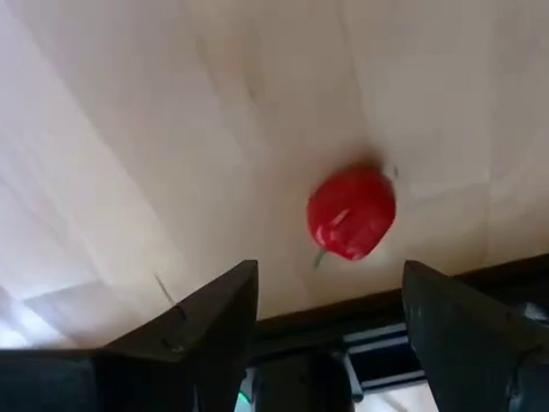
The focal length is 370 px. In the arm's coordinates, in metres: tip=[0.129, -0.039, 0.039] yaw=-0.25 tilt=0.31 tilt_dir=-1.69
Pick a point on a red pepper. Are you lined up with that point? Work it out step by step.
Red pepper: pixel (351, 214)
Spot straight below the gripper: (323, 194)
Offset right in the image ≈ 0.010 m
Offset up in the image ≈ -0.004 m
Image right, in the arm's axes = (cos(yaw), sin(yaw)) = (cos(-0.25), sin(-0.25)) = (0.969, -0.247)
Image up, in the arm's axes = (-sin(yaw), cos(yaw)) = (0.247, 0.969)
Move = offset right × image right + offset up × image up = 0.010 × (0.969, -0.247) + (-0.004) × (0.247, 0.969) = (0.009, -0.006) m
Target = tip + move = (0.129, -0.039) + (0.009, -0.006) = (0.138, -0.045) m
Length of the move = √(0.009² + (-0.006)²) = 0.011 m
Lined up (within 0.02 m)? 0.011 < 0.02, so yes
